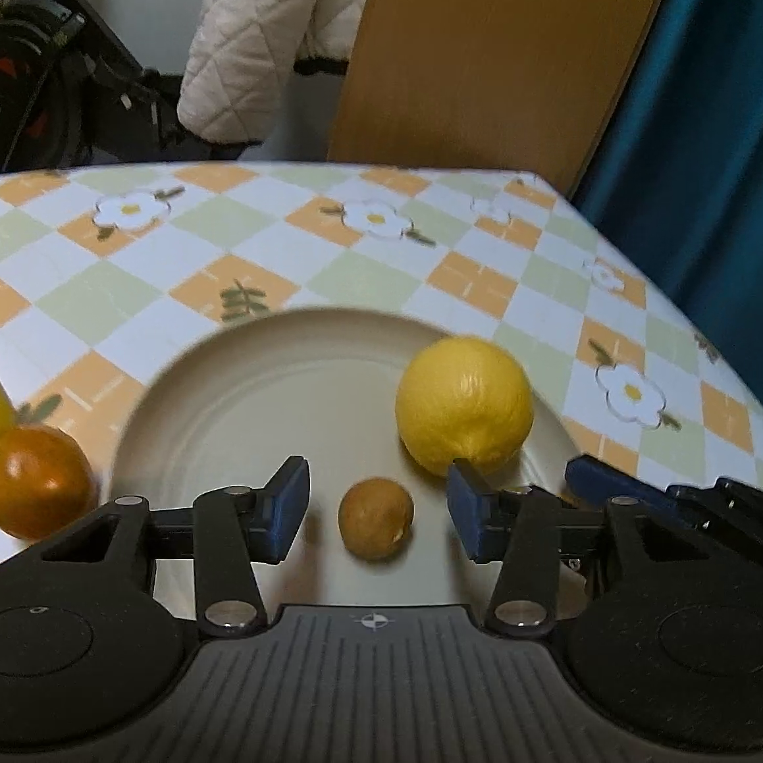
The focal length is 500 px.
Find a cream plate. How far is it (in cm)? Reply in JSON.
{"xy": [308, 380], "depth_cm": 22.6}
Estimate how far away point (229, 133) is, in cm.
68.5
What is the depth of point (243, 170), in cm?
38.0
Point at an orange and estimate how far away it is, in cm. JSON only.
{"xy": [37, 484], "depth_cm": 13.0}
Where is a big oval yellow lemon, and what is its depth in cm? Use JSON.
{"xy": [465, 399], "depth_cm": 17.9}
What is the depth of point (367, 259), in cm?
32.5
